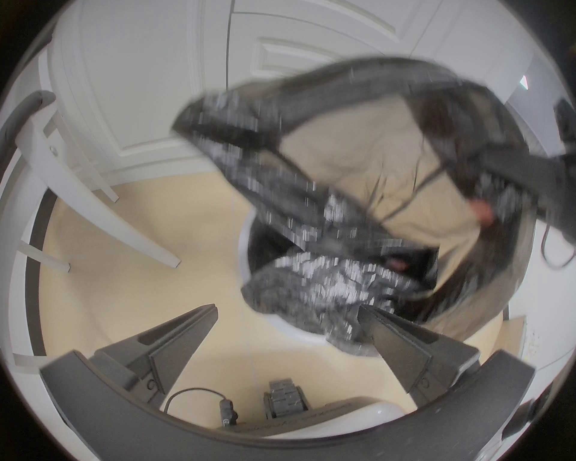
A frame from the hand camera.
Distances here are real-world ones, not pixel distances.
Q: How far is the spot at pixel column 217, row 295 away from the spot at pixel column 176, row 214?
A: 0.269m.
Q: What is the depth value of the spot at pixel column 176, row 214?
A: 0.407m.
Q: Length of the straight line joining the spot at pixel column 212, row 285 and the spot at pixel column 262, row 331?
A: 0.168m.
